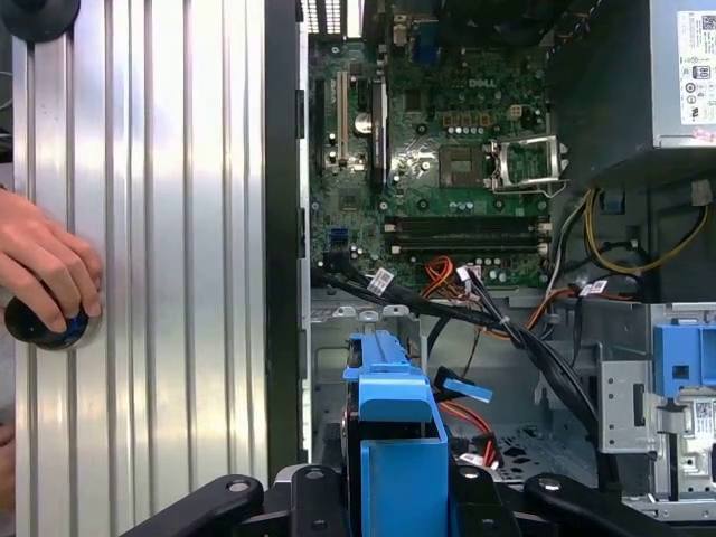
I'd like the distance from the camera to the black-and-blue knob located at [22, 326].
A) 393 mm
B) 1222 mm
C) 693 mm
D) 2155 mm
A
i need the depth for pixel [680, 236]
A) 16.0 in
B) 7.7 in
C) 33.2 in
A
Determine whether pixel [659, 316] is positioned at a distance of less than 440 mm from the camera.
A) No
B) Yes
B
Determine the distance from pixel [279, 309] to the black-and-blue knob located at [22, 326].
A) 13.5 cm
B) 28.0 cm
B
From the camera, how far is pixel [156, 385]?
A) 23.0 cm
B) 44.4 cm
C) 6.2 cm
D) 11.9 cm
B
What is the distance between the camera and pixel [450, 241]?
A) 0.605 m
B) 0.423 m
B
